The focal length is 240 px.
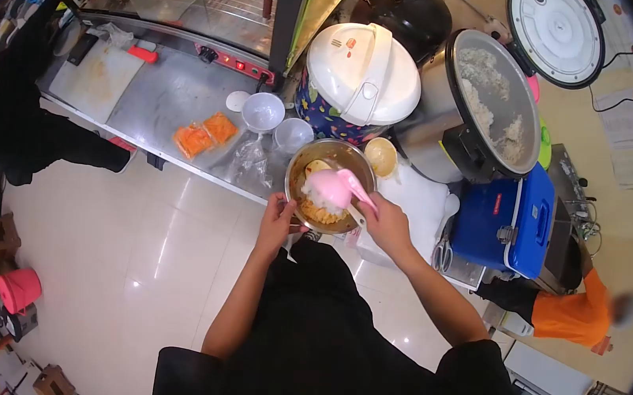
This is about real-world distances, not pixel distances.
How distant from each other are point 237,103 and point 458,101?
1.666 feet

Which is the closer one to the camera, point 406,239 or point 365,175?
point 406,239

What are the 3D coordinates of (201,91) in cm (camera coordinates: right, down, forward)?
(-30.5, -28.6, 55.4)

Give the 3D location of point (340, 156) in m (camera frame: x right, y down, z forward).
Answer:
(0.058, -0.100, 0.585)

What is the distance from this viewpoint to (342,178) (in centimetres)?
48.9

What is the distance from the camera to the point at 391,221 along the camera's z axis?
43.3cm

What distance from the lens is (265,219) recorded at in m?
0.475

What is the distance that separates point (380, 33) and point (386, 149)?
1.012 ft

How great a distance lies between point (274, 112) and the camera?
57.5cm

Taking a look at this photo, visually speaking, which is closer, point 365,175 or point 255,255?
point 255,255

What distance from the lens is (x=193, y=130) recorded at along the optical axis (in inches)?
20.37

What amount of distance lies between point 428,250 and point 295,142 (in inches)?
20.04

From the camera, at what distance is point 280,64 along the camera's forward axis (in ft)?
1.470

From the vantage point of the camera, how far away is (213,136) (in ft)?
1.771

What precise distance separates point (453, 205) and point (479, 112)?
0.312m

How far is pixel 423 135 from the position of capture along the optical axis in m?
0.577

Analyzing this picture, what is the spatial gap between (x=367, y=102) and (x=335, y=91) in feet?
0.207

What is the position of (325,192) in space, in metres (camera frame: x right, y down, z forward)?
(0.018, -0.010, 0.490)

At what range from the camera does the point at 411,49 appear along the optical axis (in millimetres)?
526

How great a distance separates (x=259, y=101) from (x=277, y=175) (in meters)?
0.192
